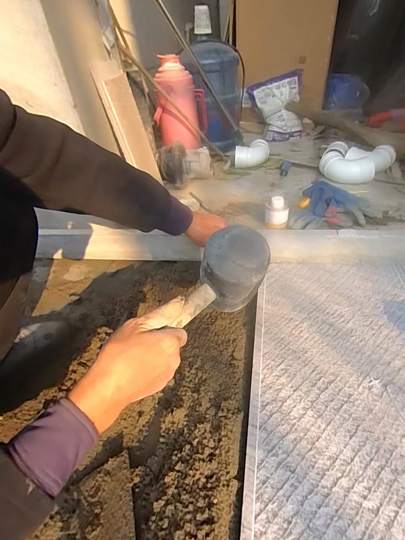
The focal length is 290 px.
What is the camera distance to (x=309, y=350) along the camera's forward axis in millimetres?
462

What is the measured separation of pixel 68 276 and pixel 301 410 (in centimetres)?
66.2

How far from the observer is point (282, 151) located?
124.0 centimetres

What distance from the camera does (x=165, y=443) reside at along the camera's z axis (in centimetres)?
42.1

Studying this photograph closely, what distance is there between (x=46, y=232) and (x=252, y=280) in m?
0.584

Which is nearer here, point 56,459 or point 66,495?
point 56,459

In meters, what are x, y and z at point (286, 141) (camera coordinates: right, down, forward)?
(0.399, -0.592, 1.330)

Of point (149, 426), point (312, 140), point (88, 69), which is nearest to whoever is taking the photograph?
point (149, 426)

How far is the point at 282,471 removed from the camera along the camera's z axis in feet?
1.122

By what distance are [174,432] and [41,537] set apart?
0.211m

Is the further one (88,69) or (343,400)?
(88,69)

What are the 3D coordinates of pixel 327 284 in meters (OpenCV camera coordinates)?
(0.257, 0.030, 0.571)

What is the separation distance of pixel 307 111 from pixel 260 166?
0.392 m

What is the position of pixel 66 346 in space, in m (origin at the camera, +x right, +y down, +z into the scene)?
(-0.273, 0.157, 0.609)

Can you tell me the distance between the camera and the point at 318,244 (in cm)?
59.3

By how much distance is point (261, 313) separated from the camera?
0.539 metres

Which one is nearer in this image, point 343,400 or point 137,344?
point 137,344

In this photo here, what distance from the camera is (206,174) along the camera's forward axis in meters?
1.016

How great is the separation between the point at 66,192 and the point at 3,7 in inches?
16.19

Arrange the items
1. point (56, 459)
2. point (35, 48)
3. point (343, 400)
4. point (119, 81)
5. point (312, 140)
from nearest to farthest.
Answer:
point (56, 459) → point (343, 400) → point (35, 48) → point (119, 81) → point (312, 140)

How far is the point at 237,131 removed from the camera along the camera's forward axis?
3.978ft

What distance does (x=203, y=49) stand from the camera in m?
1.067

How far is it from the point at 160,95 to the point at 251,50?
0.764m
